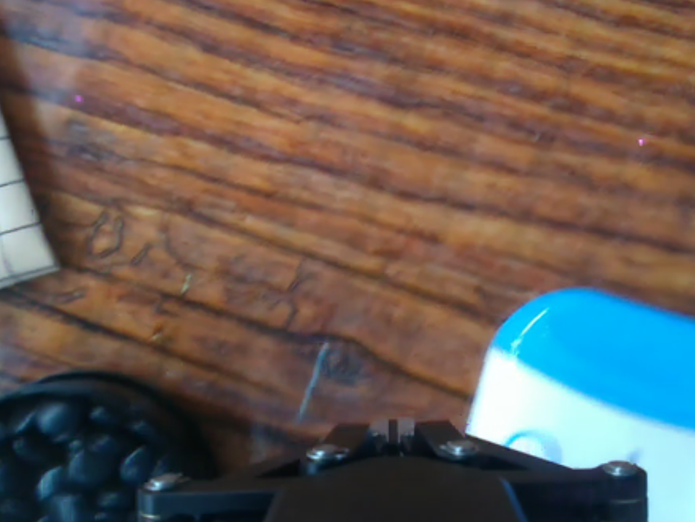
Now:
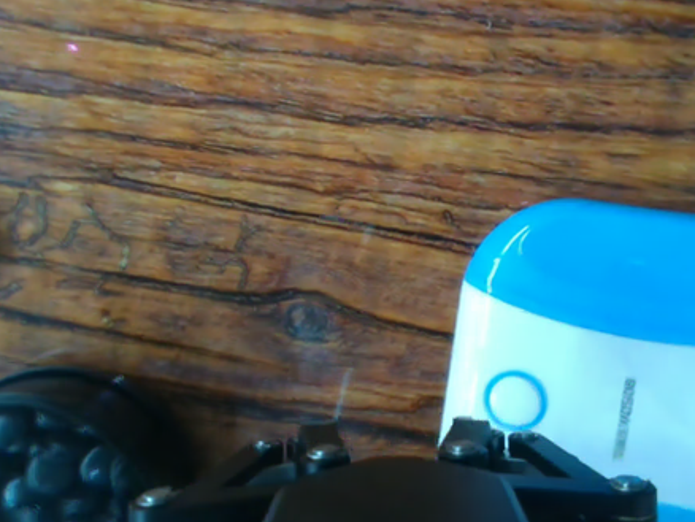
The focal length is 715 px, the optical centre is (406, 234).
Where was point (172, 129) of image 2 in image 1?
[250, 178]
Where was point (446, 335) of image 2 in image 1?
[465, 397]
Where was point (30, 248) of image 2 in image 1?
[101, 261]
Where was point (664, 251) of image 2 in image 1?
[665, 348]
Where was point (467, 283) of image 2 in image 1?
[492, 349]
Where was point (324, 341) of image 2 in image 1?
[354, 386]
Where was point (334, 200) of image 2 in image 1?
[381, 262]
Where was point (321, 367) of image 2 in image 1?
[348, 409]
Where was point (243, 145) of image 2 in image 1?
[310, 201]
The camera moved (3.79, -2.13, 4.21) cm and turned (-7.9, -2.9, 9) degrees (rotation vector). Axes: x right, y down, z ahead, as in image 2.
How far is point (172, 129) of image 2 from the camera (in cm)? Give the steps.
Match in image 1: (250, 178)
Lens distortion: small
Without the rotation = (250, 178) rotated by (7.9, 2.9, -9) degrees = (270, 101)
Disparity in x = 270 − 172 = 98 px
Pixels from centre = 270 − 406 = -136 px
Depth = (focal length × move right − pixels from centre × move ahead) / disparity = (715 × 3.79 − (-136) × 4.21) / 98 = (2709.85 − (-572.56)) / 98 = 3282.41 / 98 = 33.5 cm
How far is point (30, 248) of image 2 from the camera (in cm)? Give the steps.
Match in image 1: (101, 261)
Lens distortion: small
Without the rotation = (101, 261) rotated by (7.9, 2.9, -9) degrees = (143, 207)
Disparity in x = 143 − 30 = 113 px
Pixels from centre = 143 − 406 = -263 px
Depth = (focal length × move right − pixels from centre × move ahead) / disparity = (715 × 3.79 − (-263) × 4.21) / 113 = (2709.85 − (-1107.23)) / 113 = 3817.08 / 113 = 33.8 cm
